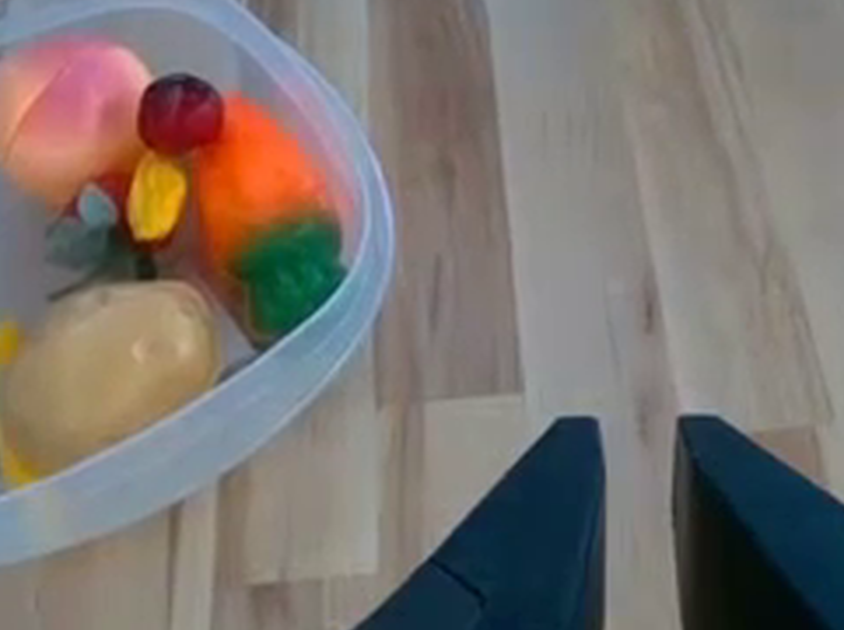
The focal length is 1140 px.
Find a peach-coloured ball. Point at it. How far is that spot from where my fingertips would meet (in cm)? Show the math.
Where the fingertips would meet: at (645, 465), depth ≈ 10.9 cm
Peach-coloured ball: at (57, 103), depth ≈ 33.2 cm
Forward = object depth - fingertip depth = 33.2 - 10.9 = 22.3 cm
Right of the fingertips ≈ -15.0 cm
Down from the fingertips ≈ -6.8 cm
Straight-line distance = sqrt(forward^2 + right^2 + down^2) = sqrt(22.3^2 + (-15.0)^2 + (-6.8)^2) = 27.7 cm
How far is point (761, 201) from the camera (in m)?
0.37
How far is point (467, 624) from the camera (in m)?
0.07
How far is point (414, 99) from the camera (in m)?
0.39
